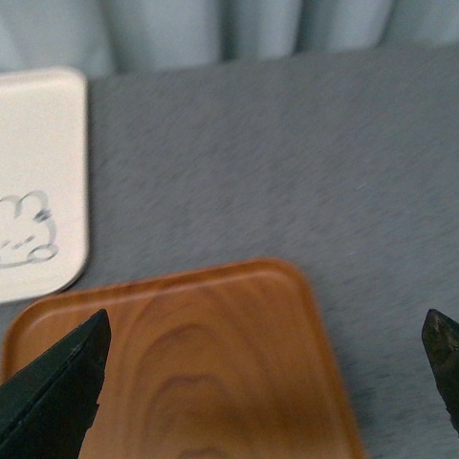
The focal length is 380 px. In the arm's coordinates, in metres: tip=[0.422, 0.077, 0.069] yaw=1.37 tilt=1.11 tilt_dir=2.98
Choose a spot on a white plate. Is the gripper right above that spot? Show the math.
White plate: pixel (4, 220)
Spot straight below the gripper: (257, 416)
Gap right in the image ≈ -0.214 m
Gap up in the image ≈ 0.151 m
Image right, in the arm's axes = (cos(yaw), sin(yaw)) = (cos(1.37), sin(1.37)) = (0.199, 0.980)
Image up, in the arm's axes = (-sin(yaw), cos(yaw)) = (-0.980, 0.199)
Move = gap right × image right + gap up × image up = -0.214 × (0.199, 0.980) + 0.151 × (-0.980, 0.199) = (-0.191, -0.180) m
Goal = tip + move = (0.422, 0.077) + (-0.191, -0.180) = (0.231, -0.103) m
Distance to move = √((-0.191)² + (-0.180)²) = 0.262 m
Lined up (within 0.02 m)? 0.262 ≥ 0.02, so no
